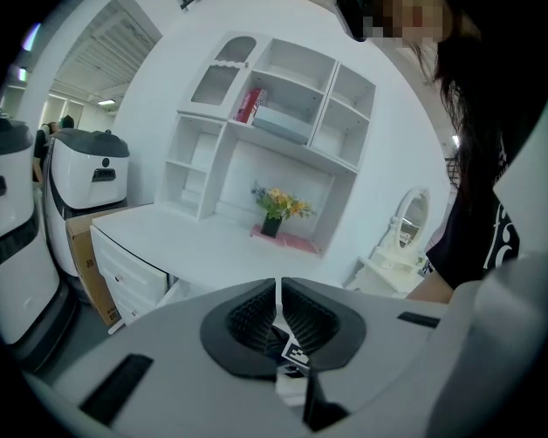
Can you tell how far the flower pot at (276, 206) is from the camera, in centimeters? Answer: approx. 61.7 centimeters
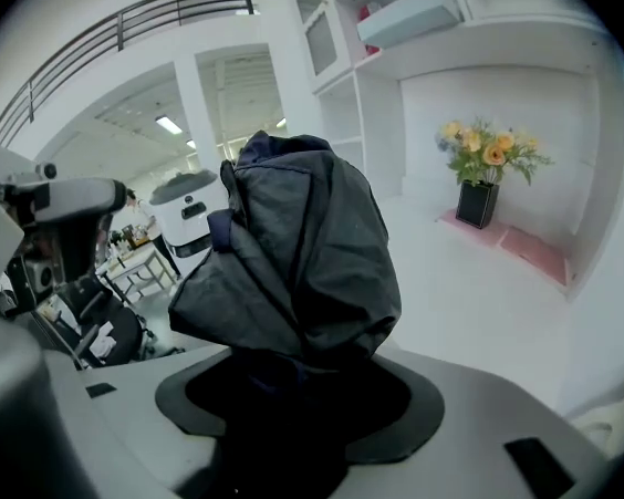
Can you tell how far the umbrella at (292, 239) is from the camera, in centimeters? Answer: approx. 7.5 centimeters
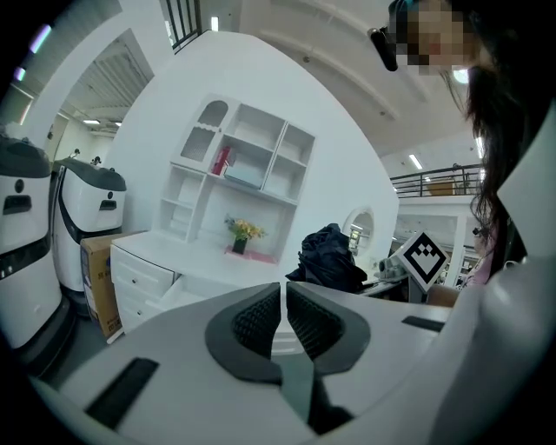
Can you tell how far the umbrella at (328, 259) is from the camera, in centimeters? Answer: approx. 18.1 centimeters
